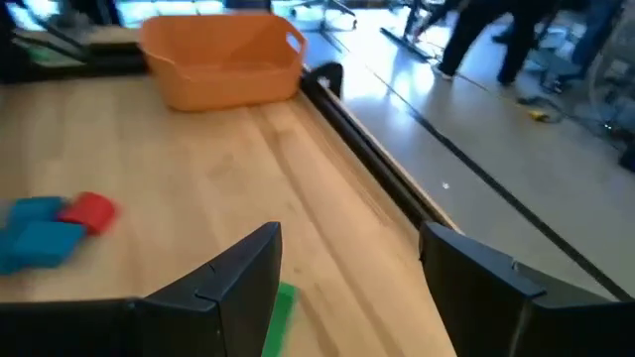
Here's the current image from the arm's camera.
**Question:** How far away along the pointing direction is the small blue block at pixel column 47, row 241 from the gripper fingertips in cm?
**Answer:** About 11.3cm

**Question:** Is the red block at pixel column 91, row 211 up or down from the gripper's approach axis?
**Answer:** Down

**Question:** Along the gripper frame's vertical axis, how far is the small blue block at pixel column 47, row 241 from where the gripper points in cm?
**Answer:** 7.2cm down

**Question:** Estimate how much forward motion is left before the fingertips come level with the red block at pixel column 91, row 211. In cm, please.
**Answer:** About 14.4cm

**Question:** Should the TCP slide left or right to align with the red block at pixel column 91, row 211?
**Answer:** Left

